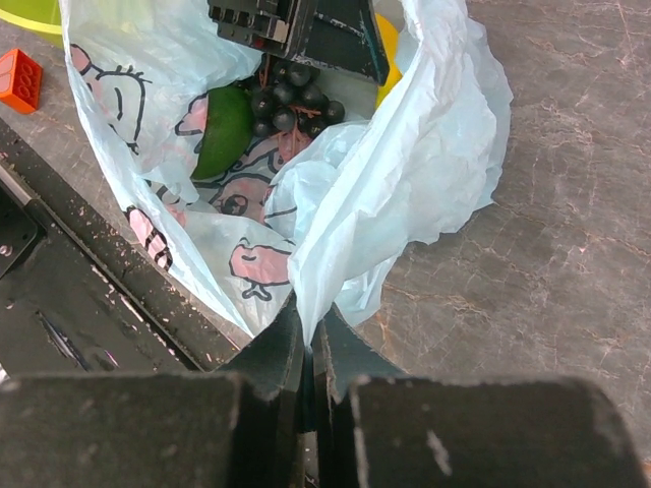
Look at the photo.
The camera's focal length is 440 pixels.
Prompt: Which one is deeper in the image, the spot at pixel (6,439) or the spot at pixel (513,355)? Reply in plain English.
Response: For the spot at pixel (513,355) versus the spot at pixel (6,439), the deeper object is the spot at pixel (513,355).

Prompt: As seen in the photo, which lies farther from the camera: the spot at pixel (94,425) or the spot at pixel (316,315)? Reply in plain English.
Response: Comparing the spot at pixel (316,315) and the spot at pixel (94,425), the more distant object is the spot at pixel (316,315).

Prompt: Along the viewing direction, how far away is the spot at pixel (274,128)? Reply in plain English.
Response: From the look of it, the spot at pixel (274,128) is 34.8 cm from the camera.

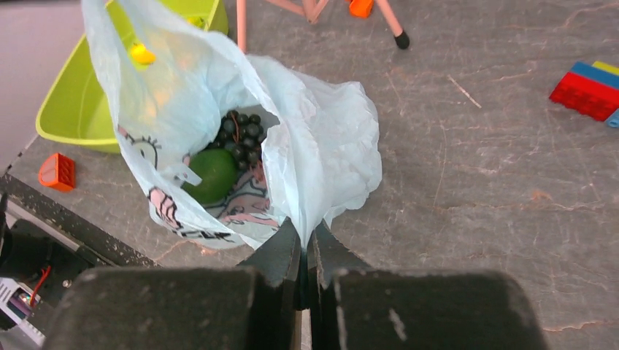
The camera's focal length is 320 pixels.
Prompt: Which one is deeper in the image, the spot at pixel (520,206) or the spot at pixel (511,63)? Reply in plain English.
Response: For the spot at pixel (511,63) versus the spot at pixel (520,206), the deeper object is the spot at pixel (511,63).

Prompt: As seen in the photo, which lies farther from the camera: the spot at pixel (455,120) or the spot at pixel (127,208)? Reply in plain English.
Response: Comparing the spot at pixel (127,208) and the spot at pixel (455,120), the more distant object is the spot at pixel (127,208).

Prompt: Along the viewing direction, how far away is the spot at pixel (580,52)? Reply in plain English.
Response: From the look of it, the spot at pixel (580,52) is 41.8 cm from the camera.

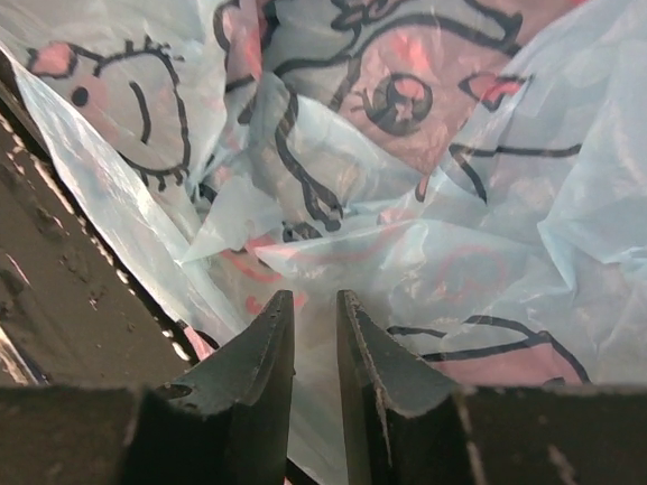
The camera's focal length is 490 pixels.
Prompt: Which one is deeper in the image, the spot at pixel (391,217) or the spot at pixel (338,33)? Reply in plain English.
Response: For the spot at pixel (338,33) versus the spot at pixel (391,217), the deeper object is the spot at pixel (338,33).

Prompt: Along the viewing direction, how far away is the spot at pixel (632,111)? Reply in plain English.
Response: From the look of it, the spot at pixel (632,111) is 12.6 cm from the camera.

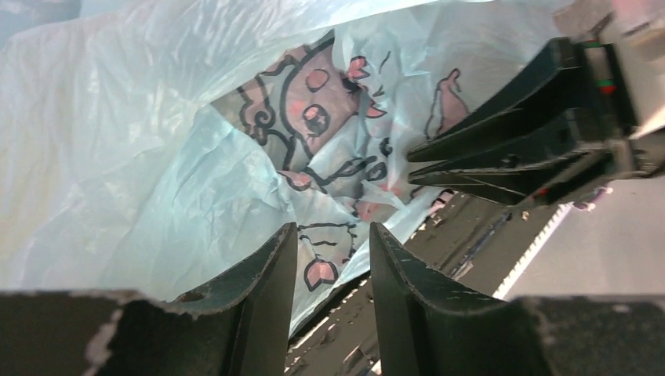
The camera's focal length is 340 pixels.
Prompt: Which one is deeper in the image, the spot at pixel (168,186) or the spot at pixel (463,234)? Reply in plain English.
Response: For the spot at pixel (463,234) versus the spot at pixel (168,186), the deeper object is the spot at pixel (463,234).

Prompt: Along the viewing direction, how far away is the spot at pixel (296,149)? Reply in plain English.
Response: From the look of it, the spot at pixel (296,149) is 24.0 cm from the camera.

